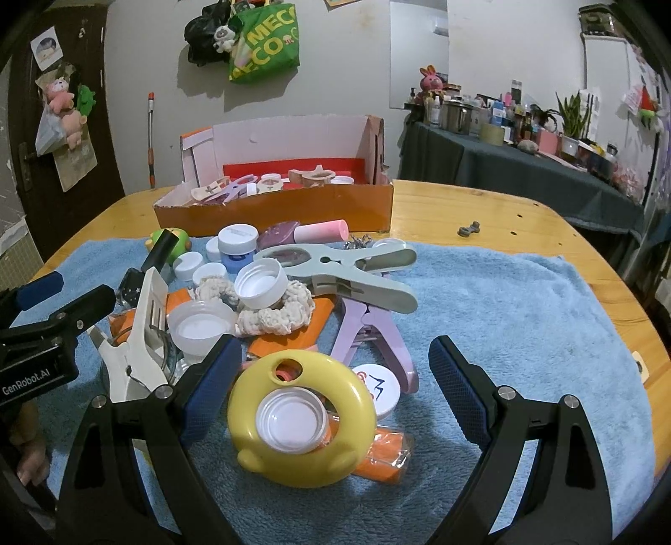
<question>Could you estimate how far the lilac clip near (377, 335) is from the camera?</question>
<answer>The camera is 14.4cm from the lilac clip near (377, 335).</answer>
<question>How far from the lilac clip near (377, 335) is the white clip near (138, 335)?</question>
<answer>It comes to 13.8cm.</answer>
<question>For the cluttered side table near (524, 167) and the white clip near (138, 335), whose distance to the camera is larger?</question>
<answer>I'd go with the cluttered side table.</answer>
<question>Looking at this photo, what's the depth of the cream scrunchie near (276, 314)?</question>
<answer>13.7cm from the camera.</answer>
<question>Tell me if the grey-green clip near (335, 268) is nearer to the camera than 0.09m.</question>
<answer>No</answer>
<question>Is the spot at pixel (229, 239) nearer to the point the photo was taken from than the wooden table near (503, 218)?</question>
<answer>Yes</answer>
